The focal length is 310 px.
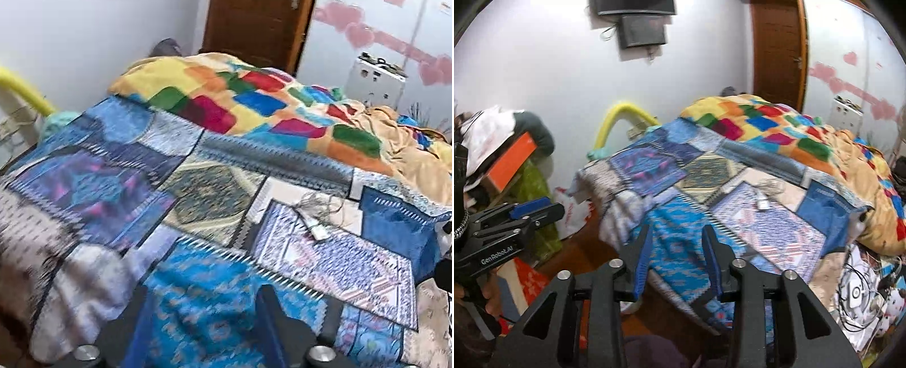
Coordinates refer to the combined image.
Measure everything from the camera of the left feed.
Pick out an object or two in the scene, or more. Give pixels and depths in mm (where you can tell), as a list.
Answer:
- bed (205, 214): 535 mm
- cord (317, 229)

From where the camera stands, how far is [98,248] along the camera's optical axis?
0.40 meters

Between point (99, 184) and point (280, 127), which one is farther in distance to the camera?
point (280, 127)

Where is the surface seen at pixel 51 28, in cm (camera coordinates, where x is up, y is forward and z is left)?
(71.8, 111.2, 75.2)

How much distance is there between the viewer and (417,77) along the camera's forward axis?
1.98 m

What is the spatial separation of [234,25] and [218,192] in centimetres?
263.6

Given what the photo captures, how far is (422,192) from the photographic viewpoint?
0.79 metres

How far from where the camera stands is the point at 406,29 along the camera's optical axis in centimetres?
182.0

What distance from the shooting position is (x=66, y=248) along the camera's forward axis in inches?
14.70

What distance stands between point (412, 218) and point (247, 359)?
52.0cm

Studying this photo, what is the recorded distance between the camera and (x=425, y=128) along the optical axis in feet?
4.25

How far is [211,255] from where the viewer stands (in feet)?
1.51

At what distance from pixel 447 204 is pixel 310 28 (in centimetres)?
176.5

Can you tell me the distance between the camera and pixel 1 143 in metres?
1.05

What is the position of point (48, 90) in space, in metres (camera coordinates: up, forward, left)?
(0.461, 1.253, 0.817)

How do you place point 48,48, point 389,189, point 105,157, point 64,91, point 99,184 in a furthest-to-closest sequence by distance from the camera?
point 64,91, point 48,48, point 389,189, point 105,157, point 99,184

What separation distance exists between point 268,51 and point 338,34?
0.90 meters

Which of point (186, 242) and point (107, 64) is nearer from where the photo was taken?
point (186, 242)
